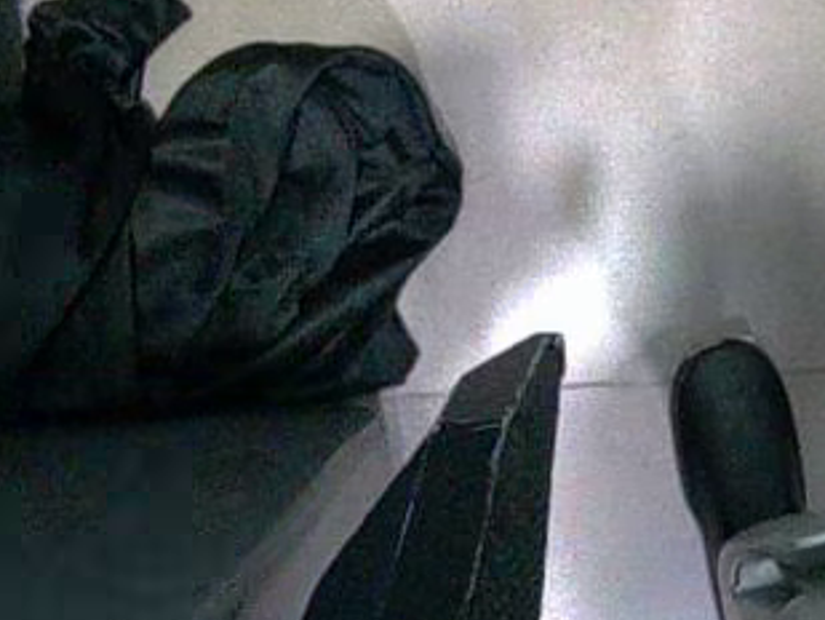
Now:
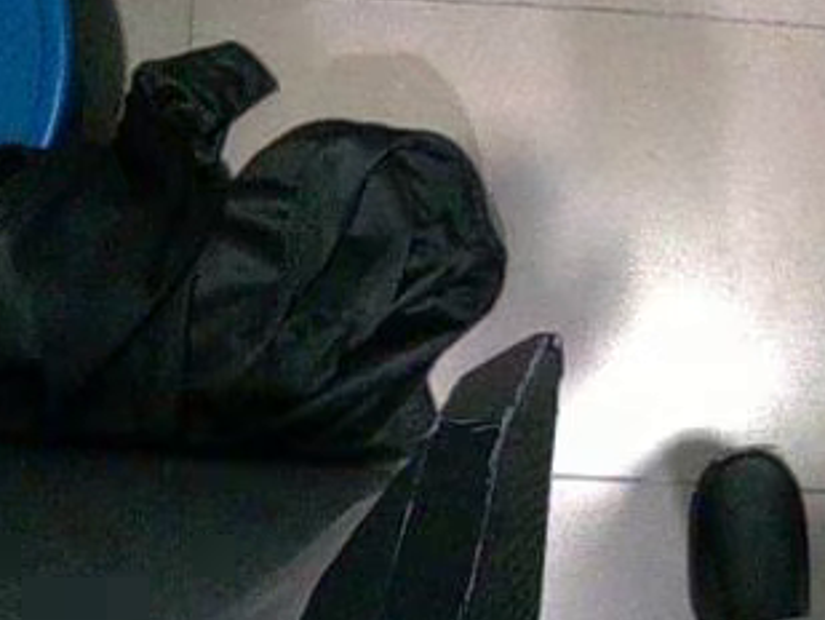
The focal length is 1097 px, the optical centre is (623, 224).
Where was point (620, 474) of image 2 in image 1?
[602, 379]
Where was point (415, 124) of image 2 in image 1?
[344, 38]
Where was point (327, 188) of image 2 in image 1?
[259, 120]
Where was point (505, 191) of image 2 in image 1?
[450, 99]
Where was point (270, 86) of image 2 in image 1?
[183, 15]
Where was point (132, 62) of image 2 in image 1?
[25, 5]
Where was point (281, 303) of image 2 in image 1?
[229, 248]
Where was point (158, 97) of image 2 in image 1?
[61, 42]
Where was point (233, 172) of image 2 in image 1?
[156, 112]
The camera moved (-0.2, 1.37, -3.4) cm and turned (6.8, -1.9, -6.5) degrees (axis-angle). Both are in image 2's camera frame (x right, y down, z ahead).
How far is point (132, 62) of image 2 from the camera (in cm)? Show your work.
In image 1: (25, 5)
Lens distortion: small
Without the rotation = (25, 5) rotated by (-6.8, 1.9, 6.5) degrees = (103, 79)
Parallax in x = 103 - 132 = -29 px
Pixels from centre = 103 - 623 = -520 px
Depth = (focal length × move right - pixels from centre × move ahead) / parallax = (1097 × (-0.2) - (-520) × (-3.4)) / (-29) = (-219.4 - 1768) / (-29) = -1987.4 / (-29) = 68.5 cm
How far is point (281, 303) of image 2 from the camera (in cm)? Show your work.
In image 1: (229, 248)
Lens distortion: small
Without the rotation = (229, 248) rotated by (-6.8, 1.9, 6.5) degrees = (259, 335)
Parallax in y = 335 - 303 = 32 px
Pixels from centre = 335 - 224 = 111 px
Depth = (focal length × move down - pixels from centre × move ahead) / parallax = (1097 × 1.37 - 111 × (-3.4)) / 32 = (1502.89 - (-377.4)) / 32 = 1880.29 / 32 = 58.8 cm
